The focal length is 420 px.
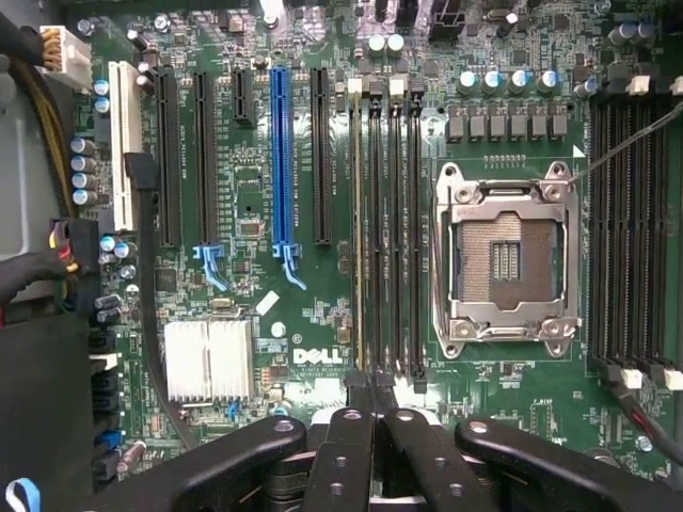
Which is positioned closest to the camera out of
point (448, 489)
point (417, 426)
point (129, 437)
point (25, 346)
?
point (448, 489)

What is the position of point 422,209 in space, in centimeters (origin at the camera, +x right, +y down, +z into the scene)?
(4.3, -2.7, 22.1)

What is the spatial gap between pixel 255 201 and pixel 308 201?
0.029m

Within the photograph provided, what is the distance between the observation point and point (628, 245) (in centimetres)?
21.8

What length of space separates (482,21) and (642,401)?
0.719ft

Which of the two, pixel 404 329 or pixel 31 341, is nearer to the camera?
pixel 31 341

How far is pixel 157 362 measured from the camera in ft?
0.746

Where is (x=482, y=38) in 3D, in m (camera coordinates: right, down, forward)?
(0.074, -0.116, 0.217)

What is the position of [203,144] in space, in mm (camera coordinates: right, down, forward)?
(-73, -62, 222)

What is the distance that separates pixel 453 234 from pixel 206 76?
0.152 meters

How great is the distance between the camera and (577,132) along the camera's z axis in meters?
0.217

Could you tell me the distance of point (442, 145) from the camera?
8.66 inches

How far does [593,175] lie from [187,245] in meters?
0.217

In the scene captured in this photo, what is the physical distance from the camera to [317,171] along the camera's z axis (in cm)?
22.0

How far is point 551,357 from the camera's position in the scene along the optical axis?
22.3cm

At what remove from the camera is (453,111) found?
0.715 ft

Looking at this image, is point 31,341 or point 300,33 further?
point 300,33

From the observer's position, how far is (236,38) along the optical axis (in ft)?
0.729

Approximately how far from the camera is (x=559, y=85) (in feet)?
0.708

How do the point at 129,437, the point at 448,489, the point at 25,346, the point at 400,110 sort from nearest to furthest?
1. the point at 448,489
2. the point at 25,346
3. the point at 400,110
4. the point at 129,437

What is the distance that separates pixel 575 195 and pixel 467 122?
6.8 cm

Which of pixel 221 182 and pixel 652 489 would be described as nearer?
pixel 652 489

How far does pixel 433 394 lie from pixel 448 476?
0.500 ft
